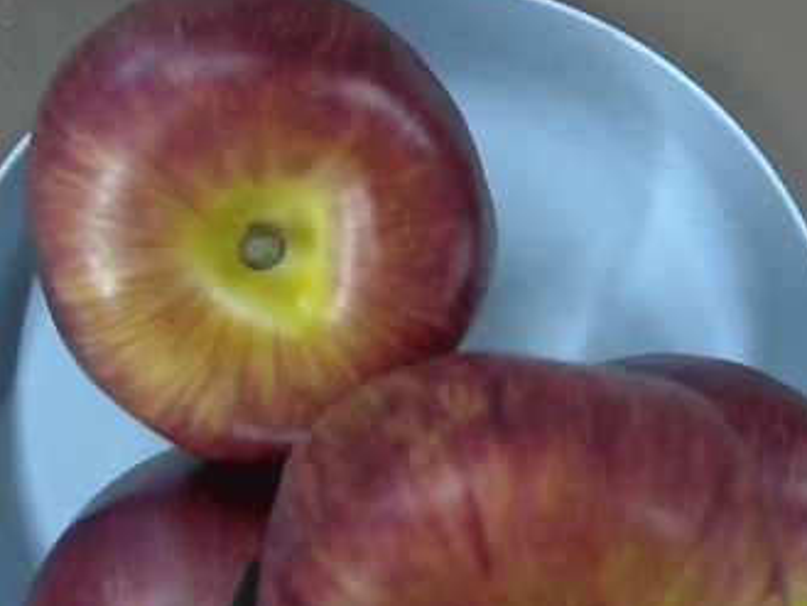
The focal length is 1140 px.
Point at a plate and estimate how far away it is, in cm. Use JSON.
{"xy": [653, 234], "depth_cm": 23.7}
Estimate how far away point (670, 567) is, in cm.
11.3
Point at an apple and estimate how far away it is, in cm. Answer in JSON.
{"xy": [261, 209], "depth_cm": 16.6}
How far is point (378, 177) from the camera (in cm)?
16.7
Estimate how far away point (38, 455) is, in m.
0.23
